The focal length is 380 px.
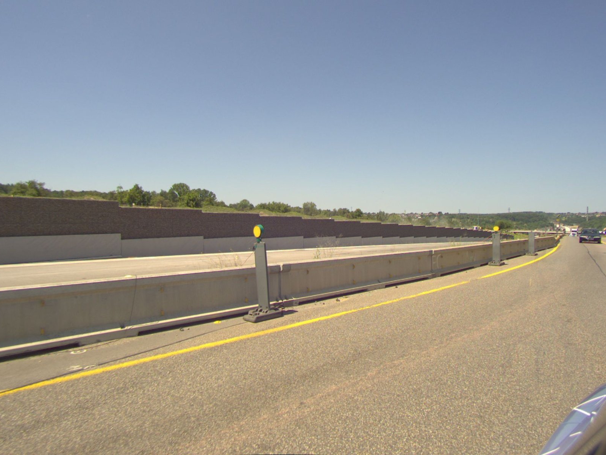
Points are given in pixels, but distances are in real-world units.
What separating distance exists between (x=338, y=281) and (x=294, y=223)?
163 ft

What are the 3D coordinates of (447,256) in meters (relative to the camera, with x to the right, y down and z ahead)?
(4.54, 0.88, 12.13)

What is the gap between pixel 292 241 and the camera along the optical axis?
56.9 meters

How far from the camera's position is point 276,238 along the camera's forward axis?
54.0 m

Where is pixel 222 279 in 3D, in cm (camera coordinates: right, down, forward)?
(-134, 82, 617)

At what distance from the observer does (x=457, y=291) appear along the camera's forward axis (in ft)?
29.0

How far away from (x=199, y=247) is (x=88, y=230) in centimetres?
1235

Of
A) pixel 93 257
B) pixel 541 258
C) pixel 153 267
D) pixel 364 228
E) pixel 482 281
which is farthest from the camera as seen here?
pixel 364 228

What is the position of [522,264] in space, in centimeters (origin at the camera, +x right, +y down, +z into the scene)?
(842, 137, 1490)

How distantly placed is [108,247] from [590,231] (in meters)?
46.7

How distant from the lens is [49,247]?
30106 mm

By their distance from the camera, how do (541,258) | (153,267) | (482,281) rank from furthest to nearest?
(153,267), (541,258), (482,281)

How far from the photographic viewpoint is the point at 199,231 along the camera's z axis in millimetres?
42986

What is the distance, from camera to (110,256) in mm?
34103

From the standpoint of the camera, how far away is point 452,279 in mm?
10652

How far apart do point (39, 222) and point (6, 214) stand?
2370 mm

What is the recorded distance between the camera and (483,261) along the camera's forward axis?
14685 mm

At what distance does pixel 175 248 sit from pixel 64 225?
11241 millimetres

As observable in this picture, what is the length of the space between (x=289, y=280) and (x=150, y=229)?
34449 millimetres

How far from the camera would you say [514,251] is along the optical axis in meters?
18.7

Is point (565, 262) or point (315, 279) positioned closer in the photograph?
point (315, 279)

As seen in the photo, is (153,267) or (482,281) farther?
(153,267)
